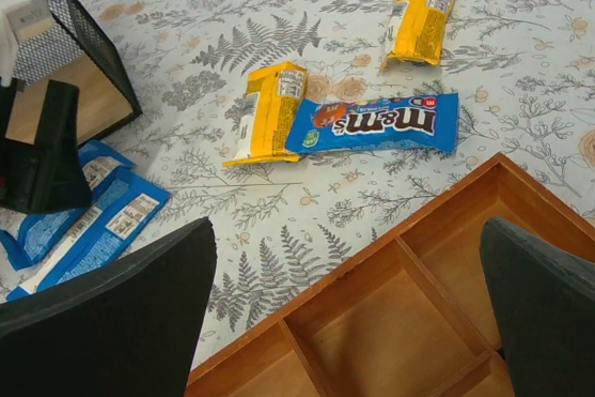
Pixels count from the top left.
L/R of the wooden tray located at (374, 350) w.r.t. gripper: Right.
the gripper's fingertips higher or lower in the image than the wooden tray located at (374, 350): Higher.
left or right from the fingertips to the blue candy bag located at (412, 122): Right.
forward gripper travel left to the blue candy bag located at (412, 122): 179 millimetres.
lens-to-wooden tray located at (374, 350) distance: 288 millimetres.
